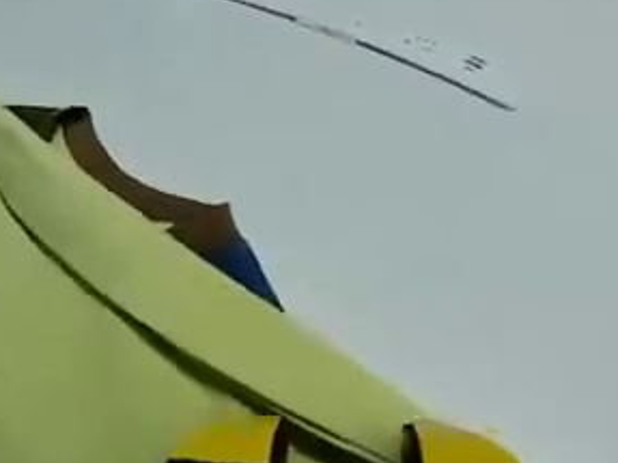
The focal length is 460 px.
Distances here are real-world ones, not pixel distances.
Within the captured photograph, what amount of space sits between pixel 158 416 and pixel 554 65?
1.189 ft

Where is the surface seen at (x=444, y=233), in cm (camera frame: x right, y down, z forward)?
(5.9, 0.1, 19.2)

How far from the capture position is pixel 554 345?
0.157 m

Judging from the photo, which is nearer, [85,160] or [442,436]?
[442,436]

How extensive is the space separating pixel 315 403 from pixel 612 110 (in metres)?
0.307

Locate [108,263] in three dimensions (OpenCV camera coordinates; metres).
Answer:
(-0.073, 0.012, 0.154)

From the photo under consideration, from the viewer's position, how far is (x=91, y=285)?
0.151m

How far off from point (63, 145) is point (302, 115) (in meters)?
0.130

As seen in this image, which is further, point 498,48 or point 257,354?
point 498,48

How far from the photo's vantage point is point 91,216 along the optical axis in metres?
0.165

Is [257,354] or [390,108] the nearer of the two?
[257,354]

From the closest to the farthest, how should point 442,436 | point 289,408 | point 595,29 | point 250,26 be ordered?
1. point 442,436
2. point 289,408
3. point 250,26
4. point 595,29

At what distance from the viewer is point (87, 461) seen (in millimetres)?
113

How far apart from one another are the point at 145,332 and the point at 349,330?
0.234 ft

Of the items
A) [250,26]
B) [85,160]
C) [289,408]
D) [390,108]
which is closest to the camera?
[289,408]

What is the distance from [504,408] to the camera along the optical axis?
0.463 ft

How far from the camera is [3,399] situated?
123mm

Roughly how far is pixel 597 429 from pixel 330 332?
0.357 ft

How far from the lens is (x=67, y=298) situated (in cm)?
14.9

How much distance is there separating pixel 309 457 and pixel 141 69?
25.0 centimetres

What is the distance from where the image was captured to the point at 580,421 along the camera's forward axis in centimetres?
13.6

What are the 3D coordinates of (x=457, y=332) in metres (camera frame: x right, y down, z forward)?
(0.055, 0.038, 0.161)

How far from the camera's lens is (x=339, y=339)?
158 millimetres
